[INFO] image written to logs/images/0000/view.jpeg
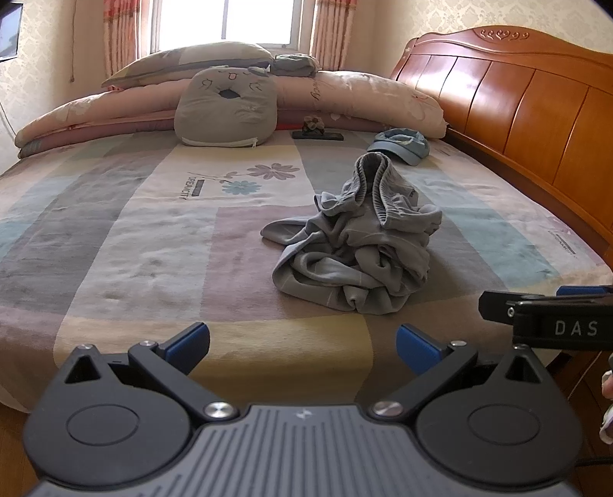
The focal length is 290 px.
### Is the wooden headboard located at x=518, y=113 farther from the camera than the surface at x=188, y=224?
Yep

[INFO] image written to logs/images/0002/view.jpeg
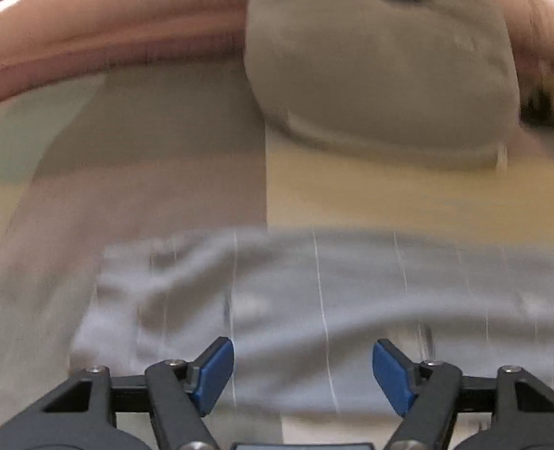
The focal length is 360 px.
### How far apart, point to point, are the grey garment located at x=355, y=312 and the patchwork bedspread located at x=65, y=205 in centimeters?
My estimate is 25.0 centimeters.

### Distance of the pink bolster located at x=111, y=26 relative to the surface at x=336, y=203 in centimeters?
It comes to 45.9 centimeters.

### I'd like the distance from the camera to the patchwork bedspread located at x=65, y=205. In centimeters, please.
That's 27.4 centimeters.

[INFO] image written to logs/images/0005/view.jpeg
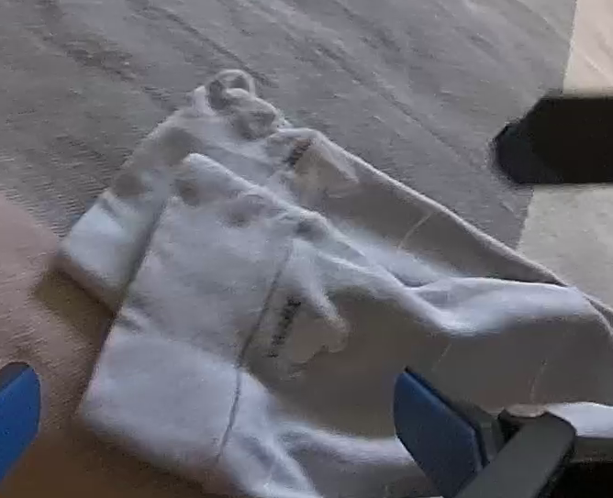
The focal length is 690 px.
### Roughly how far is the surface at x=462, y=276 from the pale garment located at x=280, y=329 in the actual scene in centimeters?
They're about 7.6 centimeters apart.

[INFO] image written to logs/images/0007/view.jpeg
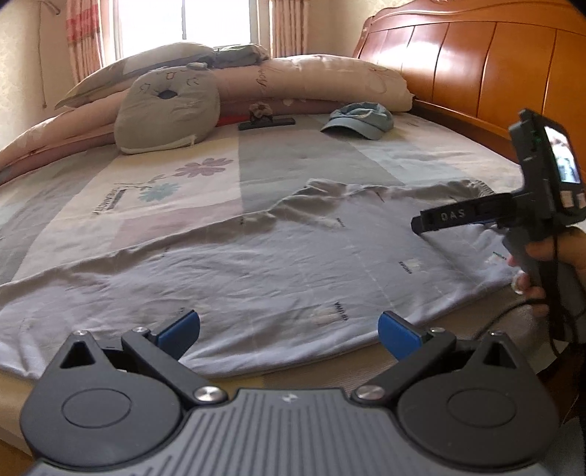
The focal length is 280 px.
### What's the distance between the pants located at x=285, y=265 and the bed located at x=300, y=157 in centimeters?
Looks like 30.6 centimeters.

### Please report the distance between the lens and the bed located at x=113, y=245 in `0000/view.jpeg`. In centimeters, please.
I'd say 34.6 centimeters.

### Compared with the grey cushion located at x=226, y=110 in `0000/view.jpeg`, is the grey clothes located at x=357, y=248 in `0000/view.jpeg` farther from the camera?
Nope

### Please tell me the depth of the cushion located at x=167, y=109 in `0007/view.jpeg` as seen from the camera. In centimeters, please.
It's roughly 62.2 centimeters from the lens.

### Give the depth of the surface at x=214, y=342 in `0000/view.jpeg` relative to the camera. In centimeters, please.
Its depth is about 25.4 centimeters.

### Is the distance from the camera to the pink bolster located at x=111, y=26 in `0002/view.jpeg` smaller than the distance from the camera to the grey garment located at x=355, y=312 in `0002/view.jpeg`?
Nope

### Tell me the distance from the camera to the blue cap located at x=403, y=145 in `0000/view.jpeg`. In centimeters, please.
Maybe 77.8 centimeters.

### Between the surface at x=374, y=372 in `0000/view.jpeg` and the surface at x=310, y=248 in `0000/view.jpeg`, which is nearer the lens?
The surface at x=374, y=372 in `0000/view.jpeg`, by the look of it.

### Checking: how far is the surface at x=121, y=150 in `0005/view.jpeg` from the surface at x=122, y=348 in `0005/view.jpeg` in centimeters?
7.2 centimeters

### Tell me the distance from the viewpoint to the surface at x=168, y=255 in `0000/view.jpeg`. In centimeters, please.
The camera is 34.2 centimeters from the surface at x=168, y=255 in `0000/view.jpeg`.

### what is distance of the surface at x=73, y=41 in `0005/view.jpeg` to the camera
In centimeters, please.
It's roughly 22.4 centimeters from the lens.

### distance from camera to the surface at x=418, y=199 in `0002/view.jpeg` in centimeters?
That's 27.4 centimeters.

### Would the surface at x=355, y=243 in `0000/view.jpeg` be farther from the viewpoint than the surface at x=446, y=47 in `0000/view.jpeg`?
Nope

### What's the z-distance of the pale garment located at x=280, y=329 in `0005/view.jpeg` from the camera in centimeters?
Roughly 19.9 centimeters.

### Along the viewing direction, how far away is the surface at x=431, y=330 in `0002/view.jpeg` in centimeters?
Its depth is about 19.3 centimeters.

